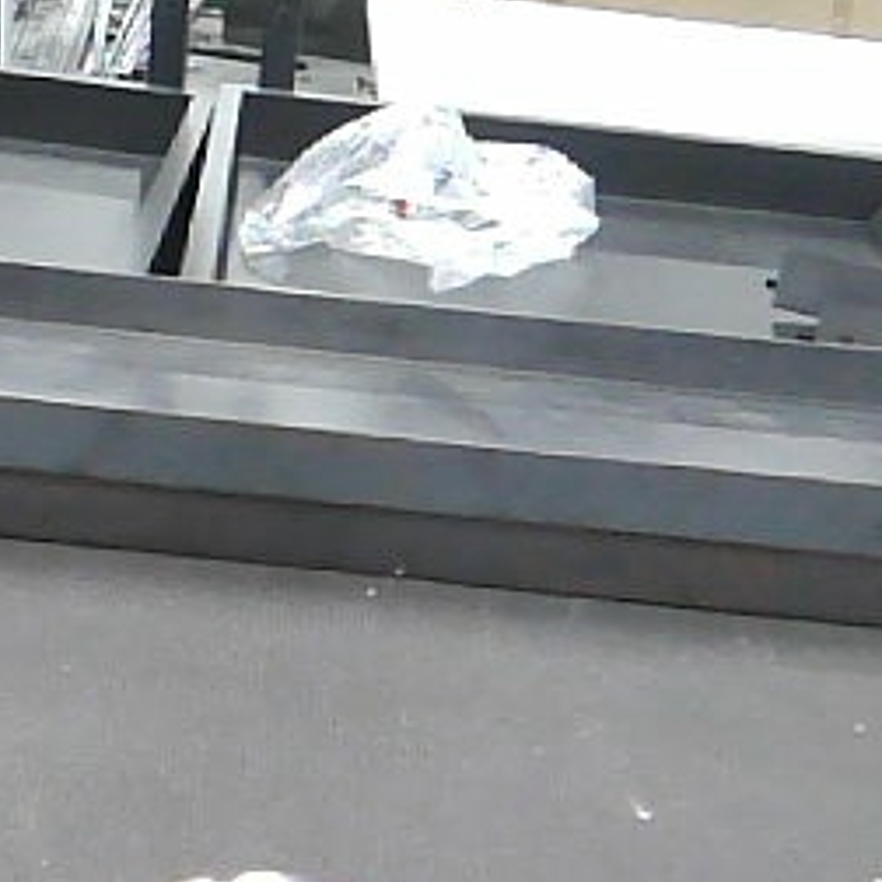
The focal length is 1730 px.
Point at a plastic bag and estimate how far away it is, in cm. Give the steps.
Position in the image: (393, 183)
Endpoints: (285, 172), (595, 226)
Size in the image = √((595 - 285)² + (226 - 172)²) = 315 px
True size ≈ 27.1 cm
Distance = focal length · true size / size in the image = 1730 · 27.1 / 315 = 148.8 cm
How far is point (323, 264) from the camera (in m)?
1.429
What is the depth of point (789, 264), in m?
1.349
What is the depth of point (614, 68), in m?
2.066
